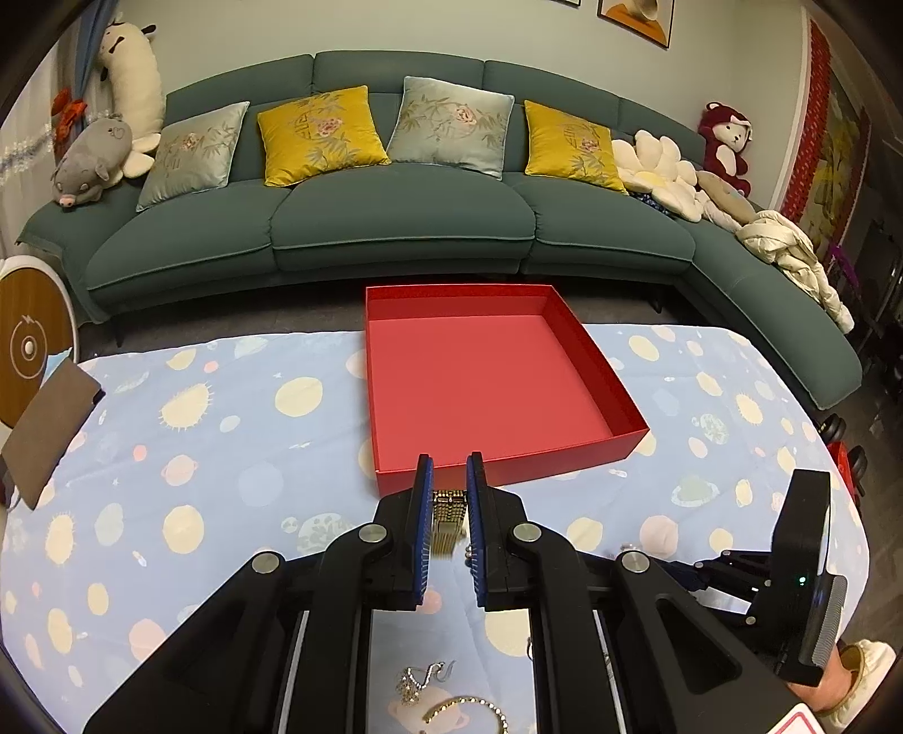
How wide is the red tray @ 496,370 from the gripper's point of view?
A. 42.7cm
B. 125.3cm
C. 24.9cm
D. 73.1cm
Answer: C. 24.9cm
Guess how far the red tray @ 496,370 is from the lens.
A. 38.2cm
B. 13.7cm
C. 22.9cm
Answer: A. 38.2cm
